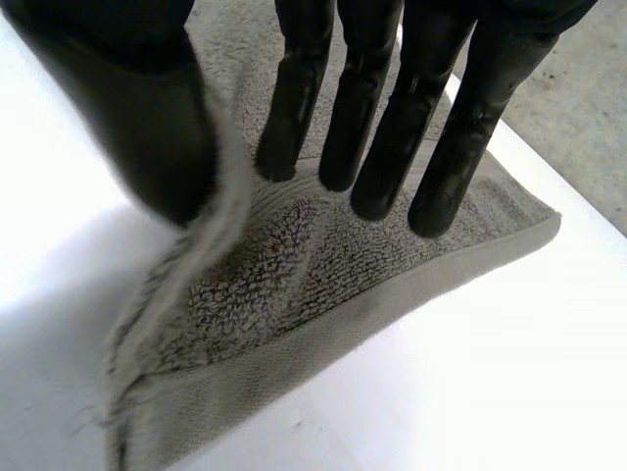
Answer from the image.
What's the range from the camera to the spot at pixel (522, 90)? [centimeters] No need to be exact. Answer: 53 centimeters
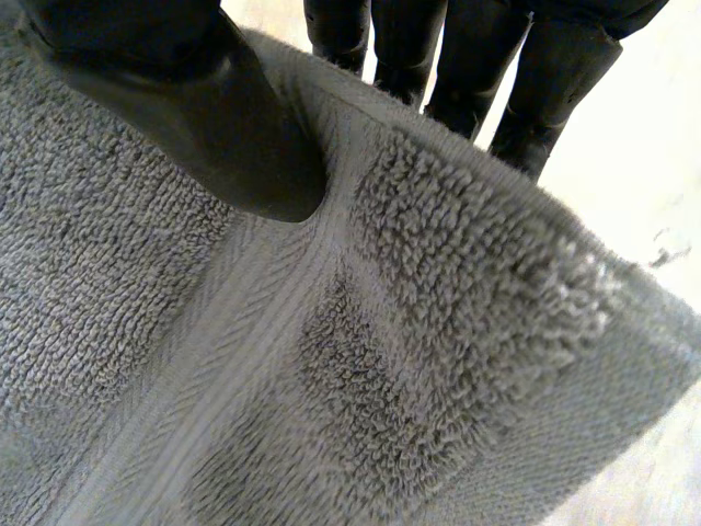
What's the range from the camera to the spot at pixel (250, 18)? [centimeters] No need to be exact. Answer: 82 centimeters
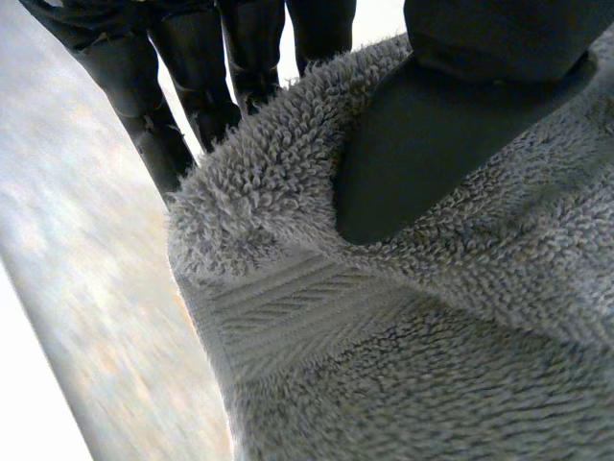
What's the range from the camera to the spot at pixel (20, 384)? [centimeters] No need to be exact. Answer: 60 centimeters
